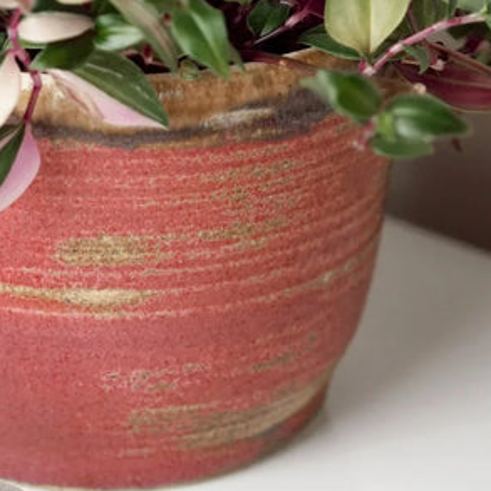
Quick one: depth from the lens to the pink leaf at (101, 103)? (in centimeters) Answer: Its depth is about 68.8cm.
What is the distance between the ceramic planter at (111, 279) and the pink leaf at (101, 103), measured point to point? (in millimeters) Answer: About 91mm.
